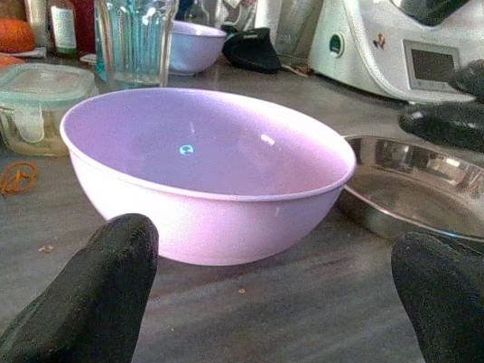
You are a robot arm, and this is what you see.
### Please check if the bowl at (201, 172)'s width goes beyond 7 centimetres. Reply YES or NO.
YES

